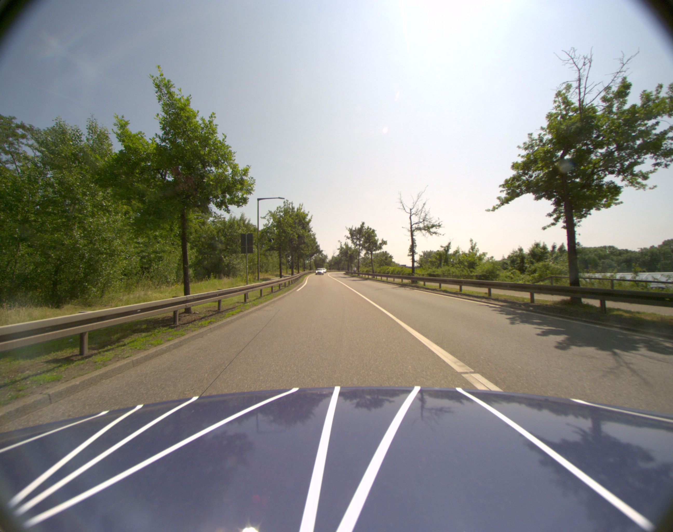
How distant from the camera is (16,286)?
1054cm

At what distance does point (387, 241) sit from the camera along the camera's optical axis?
3120 cm

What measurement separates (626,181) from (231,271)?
80.5 feet

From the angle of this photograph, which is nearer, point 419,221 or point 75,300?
point 75,300

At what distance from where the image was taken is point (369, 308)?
369 inches

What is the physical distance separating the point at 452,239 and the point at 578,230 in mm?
19472

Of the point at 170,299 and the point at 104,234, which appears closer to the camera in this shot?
the point at 104,234

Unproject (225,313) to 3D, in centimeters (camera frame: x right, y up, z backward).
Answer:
(-383, -155, -806)

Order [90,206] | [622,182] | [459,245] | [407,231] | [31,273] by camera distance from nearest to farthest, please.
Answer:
[622,182], [90,206], [31,273], [407,231], [459,245]

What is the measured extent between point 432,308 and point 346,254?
57006mm

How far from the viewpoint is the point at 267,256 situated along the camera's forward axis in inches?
2143

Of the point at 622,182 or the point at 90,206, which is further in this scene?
the point at 90,206

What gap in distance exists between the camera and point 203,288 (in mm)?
14047

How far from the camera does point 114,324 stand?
4.16m

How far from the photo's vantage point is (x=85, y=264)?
10027mm

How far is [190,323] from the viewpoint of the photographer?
6.72 meters

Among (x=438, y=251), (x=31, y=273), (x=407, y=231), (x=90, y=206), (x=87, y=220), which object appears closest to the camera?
(x=90, y=206)

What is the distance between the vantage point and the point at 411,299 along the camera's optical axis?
11.9 meters

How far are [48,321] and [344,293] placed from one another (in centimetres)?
1179

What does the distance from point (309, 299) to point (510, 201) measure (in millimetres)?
9844

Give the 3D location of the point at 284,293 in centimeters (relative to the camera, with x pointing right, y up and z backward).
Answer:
(-325, -150, -1437)

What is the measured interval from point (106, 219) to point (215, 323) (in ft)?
21.9

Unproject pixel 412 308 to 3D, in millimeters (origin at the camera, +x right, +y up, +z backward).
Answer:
(2920, -1541, -9221)
